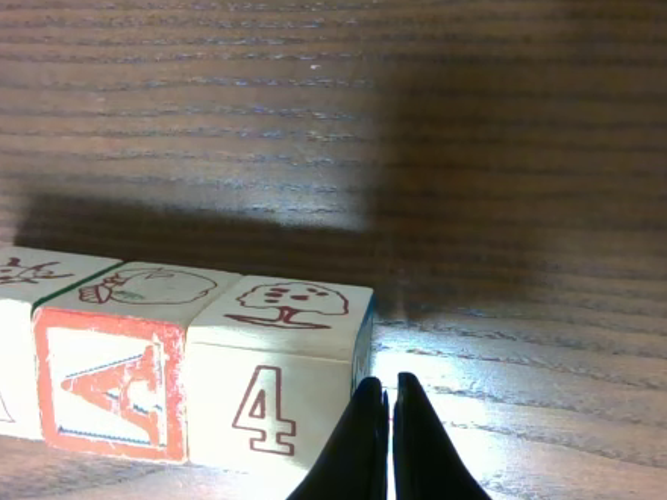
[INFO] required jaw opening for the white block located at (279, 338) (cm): 3.1
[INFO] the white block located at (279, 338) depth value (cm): 8.7
